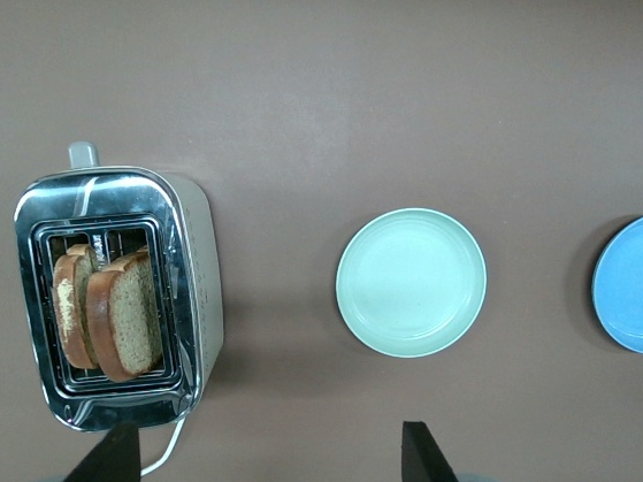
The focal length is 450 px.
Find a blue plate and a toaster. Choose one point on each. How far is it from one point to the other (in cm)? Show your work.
Blue plate: pixel (630, 269), depth ~ 60.4 cm
Toaster: pixel (116, 208), depth ~ 39.3 cm
Gap in the image plane ~ 61.7 cm
Depth gap = 60.4 - 39.3 = 21.1 cm
Straight-line distance = sqrt(gap in the image plane**2 + depth gap**2) = sqrt(61.7**2 + 21.1**2) = 65.2 cm
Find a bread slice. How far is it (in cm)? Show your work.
Position in the image: (121, 297)
Opposite edges: (115, 261), (131, 378)
Size in pixels = sqrt((131 - 115)**2 + (378 - 261)**2) = 118 px
Physical size ~ 10.4 cm
Distance from the camera = focal length * physical size / size in pixels = 450 * 10.4 / 118 = 39.7 cm
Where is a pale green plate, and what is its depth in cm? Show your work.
Position in the image: (410, 287)
Opposite edges: (336, 282), (485, 282)
Size in pixels = 485 - 336 = 149 px
Physical size ~ 19.8 cm
Distance from the camera = focal length * physical size / size in pixels = 450 * 19.8 / 149 = 59.8 cm
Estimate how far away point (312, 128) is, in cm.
56.6
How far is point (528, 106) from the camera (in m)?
0.572
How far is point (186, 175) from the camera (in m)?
0.568
